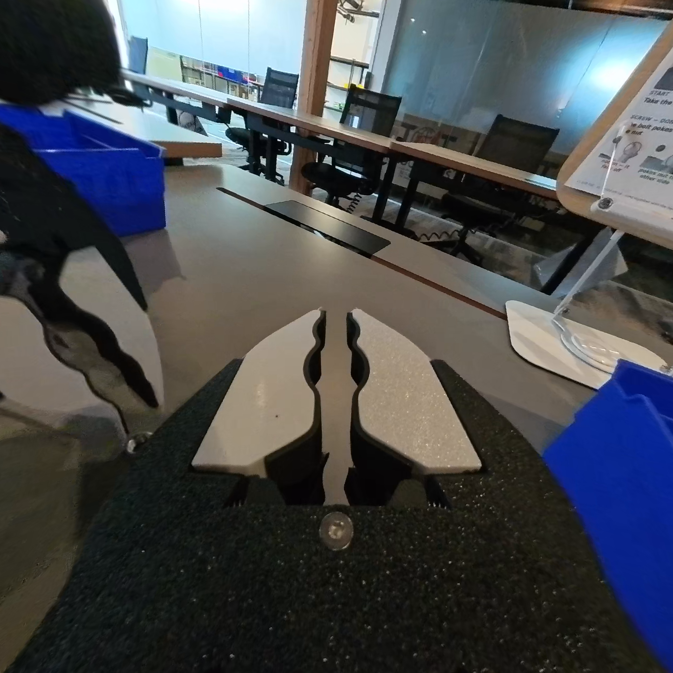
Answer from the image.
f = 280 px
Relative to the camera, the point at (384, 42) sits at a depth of 3.0 metres.
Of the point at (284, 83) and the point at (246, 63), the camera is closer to the point at (284, 83).
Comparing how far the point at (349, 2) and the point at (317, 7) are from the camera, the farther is the point at (349, 2).
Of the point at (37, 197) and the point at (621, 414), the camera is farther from the point at (621, 414).
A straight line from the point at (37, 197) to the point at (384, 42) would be 4.3 metres long.
